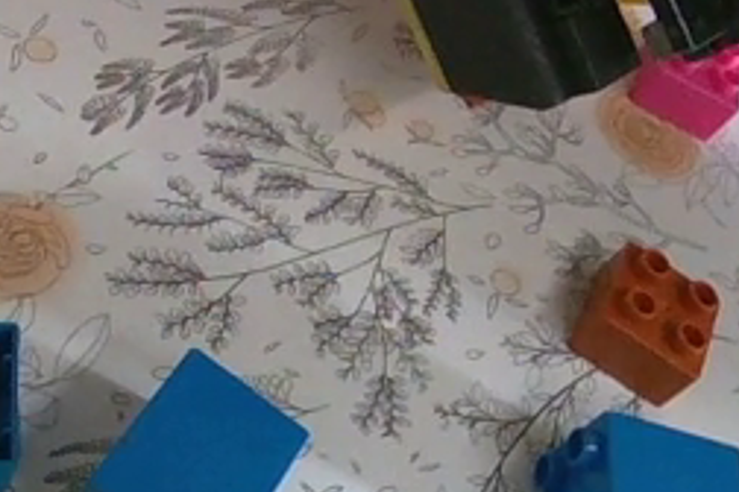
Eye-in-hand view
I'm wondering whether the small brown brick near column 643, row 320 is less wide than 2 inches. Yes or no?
Yes.

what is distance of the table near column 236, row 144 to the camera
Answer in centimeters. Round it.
Depth: 33 centimeters.

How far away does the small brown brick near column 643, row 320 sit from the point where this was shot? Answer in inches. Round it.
Somewhere near 12 inches.

